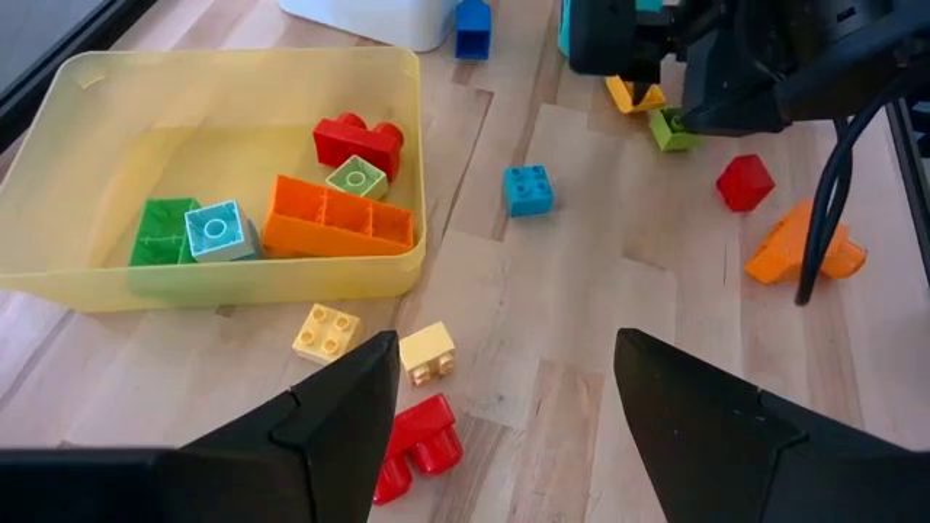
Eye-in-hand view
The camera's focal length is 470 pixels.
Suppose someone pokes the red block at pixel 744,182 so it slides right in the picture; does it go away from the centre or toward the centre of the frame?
Away from the centre.
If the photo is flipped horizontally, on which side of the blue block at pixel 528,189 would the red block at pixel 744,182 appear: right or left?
Left.
